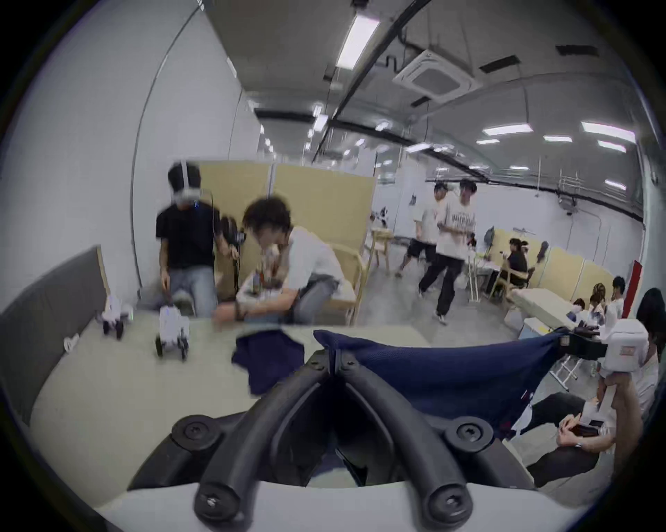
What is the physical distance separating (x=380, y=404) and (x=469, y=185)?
2423mm

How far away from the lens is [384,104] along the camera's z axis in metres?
5.38

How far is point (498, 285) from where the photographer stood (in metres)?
2.85

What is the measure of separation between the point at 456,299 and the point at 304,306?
2.74 m

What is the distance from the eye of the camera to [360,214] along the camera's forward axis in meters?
1.89

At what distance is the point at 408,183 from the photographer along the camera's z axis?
273.81 inches

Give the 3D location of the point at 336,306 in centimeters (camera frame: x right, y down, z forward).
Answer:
(2.5, 29.6, 144.5)

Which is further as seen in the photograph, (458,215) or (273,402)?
(458,215)

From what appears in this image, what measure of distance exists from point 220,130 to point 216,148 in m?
0.31

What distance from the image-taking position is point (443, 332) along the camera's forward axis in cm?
190.1

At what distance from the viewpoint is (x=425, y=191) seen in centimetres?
720.5

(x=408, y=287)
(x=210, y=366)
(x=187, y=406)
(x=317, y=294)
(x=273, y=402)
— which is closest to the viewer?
(x=273, y=402)

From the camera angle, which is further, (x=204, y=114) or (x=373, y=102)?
(x=373, y=102)

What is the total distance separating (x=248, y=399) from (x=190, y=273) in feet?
3.02

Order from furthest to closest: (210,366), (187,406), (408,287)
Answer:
(408,287) > (210,366) > (187,406)

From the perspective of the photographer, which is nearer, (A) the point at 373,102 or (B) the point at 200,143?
(B) the point at 200,143

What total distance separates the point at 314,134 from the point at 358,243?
571.2 cm

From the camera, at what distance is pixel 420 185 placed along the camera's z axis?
7076mm

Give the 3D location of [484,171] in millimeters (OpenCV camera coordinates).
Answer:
(7064, -4441, 6705)

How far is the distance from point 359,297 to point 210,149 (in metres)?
2.71

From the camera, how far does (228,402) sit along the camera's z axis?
0.51 meters

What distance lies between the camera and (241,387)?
1.927 ft

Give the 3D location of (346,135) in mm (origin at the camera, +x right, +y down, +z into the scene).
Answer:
(487, -4668, 5988)
